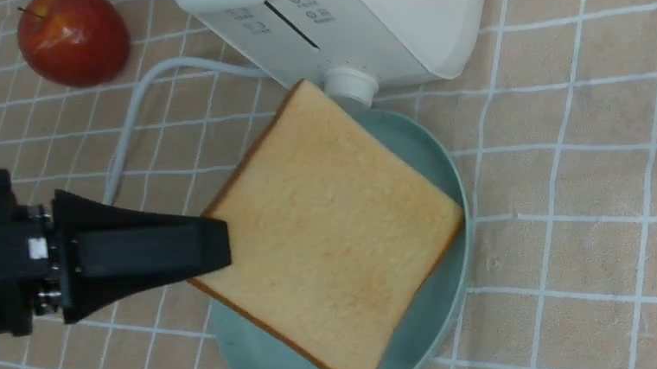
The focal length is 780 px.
Prompt: Estimate how far from the lens the slice at column 328, row 246 is.
A: 19 cm B: 39 cm
Response: B: 39 cm

Prompt: the depth at the surface at column 644, row 308?
A: 36 cm B: 18 cm
Response: A: 36 cm

Prompt: Would the plate at column 269, row 366 be more than 26 cm from the camera in this shot?
A: No B: Yes
Response: B: Yes

Prompt: What's the distance to the surface at column 342, row 138 from the camera position?
A: 24 cm B: 40 cm C: 69 cm D: 14 cm
Response: B: 40 cm

Prompt: Estimate how far from the lens the surface at column 476, row 60 is.
A: 48 cm B: 30 cm
Response: A: 48 cm

Prompt: Is the surface at column 564, row 4 set back farther from the camera than the surface at column 566, row 287?
A: No B: Yes
Response: B: Yes

